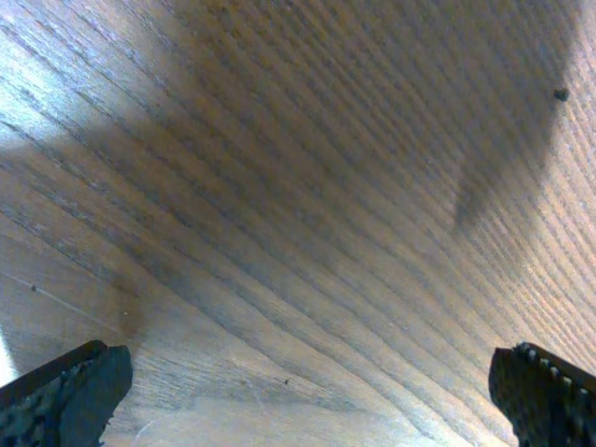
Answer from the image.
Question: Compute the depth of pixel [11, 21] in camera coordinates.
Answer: 7.6 centimeters

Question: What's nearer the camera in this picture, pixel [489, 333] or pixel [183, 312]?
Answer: Pixel [183, 312]

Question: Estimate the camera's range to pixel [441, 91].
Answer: 10.7 centimeters

